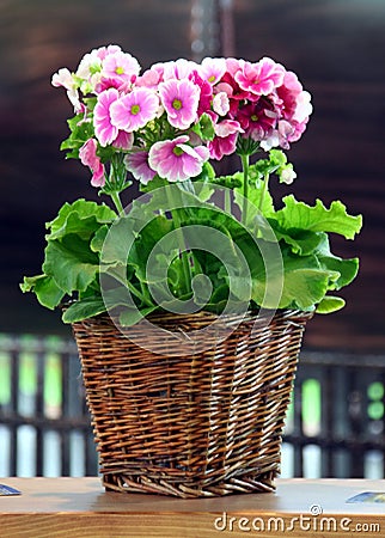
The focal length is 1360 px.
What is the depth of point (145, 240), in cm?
91.1
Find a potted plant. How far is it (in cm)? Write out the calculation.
Pixel: (190, 268)
Opposite edges: (183, 60), (194, 494)
Span in the image = sqrt((194 - 183)^2 + (494 - 60)^2) = 434 px
Physical span ≈ 29.0 cm
Distance from the camera = focal length * physical span / span in the image = 1360 * 29.0 / 434 = 90.9 cm
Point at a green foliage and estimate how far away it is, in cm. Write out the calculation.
Pixel: (195, 249)
Opposite edges: (25, 277), (358, 232)
Span in the image = sqrt((358 - 25)^2 + (277 - 232)^2) = 336 px
Physical span ≈ 22.5 cm
Distance from the camera = focal length * physical span / span in the image = 1360 * 22.5 / 336 = 91.1 cm
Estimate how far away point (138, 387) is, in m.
0.91
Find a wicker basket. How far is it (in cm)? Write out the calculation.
Pixel: (190, 404)
Opposite edges: (92, 414), (288, 395)
Span in the image = sqrt((288 - 92)^2 + (414 - 395)^2) = 197 px
Physical span ≈ 13.2 cm
Distance from the camera = focal length * physical span / span in the image = 1360 * 13.2 / 197 = 91.1 cm
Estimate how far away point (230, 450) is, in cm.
91.2
